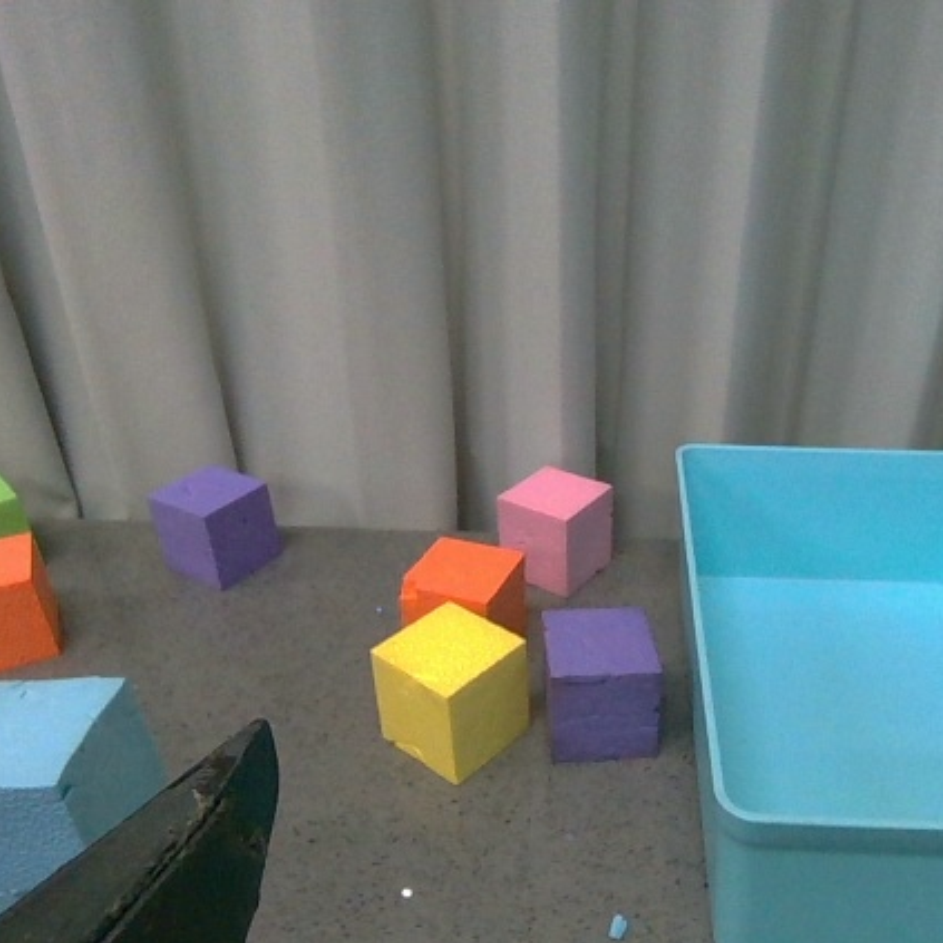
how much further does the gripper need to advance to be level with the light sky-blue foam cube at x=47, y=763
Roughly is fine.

That'd be 16 cm.

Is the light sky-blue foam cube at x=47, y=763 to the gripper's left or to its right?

Left, I think.

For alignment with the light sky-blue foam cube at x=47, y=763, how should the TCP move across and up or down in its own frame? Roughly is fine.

Go 19 cm to the left and 16 cm down.

